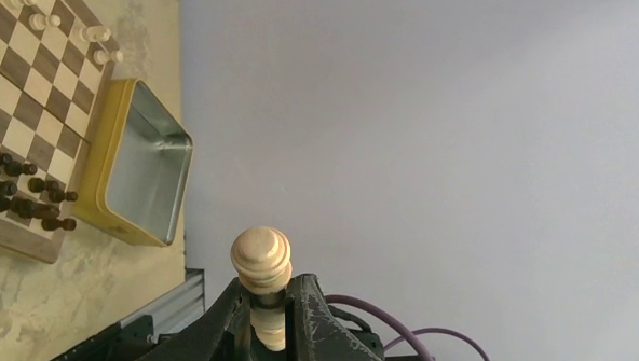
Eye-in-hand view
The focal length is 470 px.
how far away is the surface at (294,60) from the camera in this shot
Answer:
32.1 inches
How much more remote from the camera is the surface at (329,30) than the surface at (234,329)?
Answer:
27.8 inches
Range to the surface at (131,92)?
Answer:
22.3 inches
